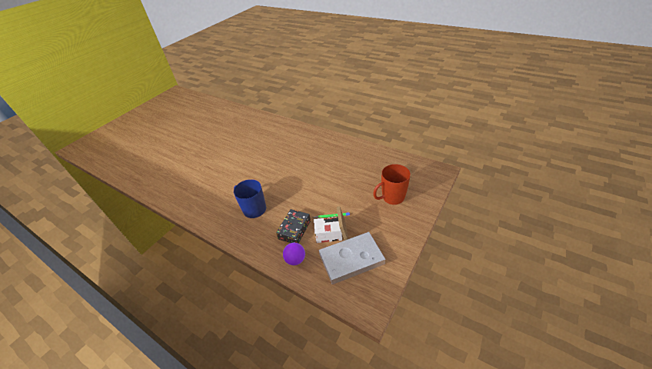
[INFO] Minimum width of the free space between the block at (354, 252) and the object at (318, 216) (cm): 10.6
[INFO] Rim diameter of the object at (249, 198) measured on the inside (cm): 9.1
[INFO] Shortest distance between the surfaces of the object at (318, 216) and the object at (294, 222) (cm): 1.2
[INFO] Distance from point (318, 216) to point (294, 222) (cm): 9.4
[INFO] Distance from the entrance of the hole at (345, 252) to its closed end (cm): 0.6
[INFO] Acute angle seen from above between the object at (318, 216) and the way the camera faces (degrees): 89
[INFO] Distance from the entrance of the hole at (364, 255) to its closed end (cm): 0.9
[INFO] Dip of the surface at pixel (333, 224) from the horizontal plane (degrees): 0
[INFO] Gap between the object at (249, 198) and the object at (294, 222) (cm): 10.0
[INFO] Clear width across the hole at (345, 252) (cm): 3.7
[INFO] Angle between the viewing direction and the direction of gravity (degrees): 46
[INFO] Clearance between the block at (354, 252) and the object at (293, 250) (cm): 4.2
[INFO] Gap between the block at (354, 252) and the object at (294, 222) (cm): 8.1
